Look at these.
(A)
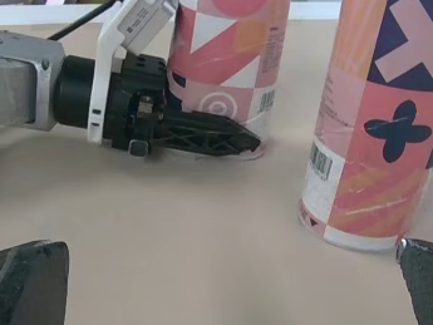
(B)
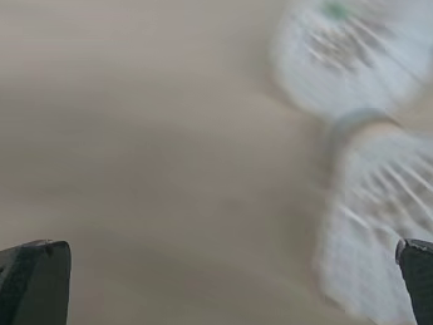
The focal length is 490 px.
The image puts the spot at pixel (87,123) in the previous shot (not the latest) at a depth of 33.8 cm.
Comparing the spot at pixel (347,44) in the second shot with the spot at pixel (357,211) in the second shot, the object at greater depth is the spot at pixel (347,44) in the second shot.
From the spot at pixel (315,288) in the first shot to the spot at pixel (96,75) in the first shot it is 19.1 cm.
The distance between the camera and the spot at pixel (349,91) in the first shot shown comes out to 24.2 cm.
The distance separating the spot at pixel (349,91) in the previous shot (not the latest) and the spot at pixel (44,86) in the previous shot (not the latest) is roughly 19.5 cm.
